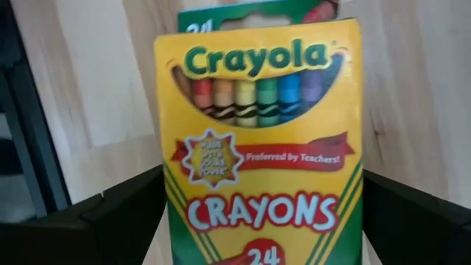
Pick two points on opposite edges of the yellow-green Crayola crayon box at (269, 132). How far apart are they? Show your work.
Physical size ≈ 6.5 cm
Edges: (160, 132), (361, 132)
Size in pixels = 361 − 160 = 201 px
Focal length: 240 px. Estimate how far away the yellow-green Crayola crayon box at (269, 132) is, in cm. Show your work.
Depth = focal length × physical size / size in pixels = 240 × 6.5 / 201 = 7.8 cm
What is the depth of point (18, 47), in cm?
11.5
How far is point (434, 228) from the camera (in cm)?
6.4
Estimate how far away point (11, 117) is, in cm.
11.9
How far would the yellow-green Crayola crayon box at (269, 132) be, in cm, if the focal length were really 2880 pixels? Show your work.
Depth = focal length × physical size / size in pixels = 2880 × 6.5 / 201 = 93.1 cm
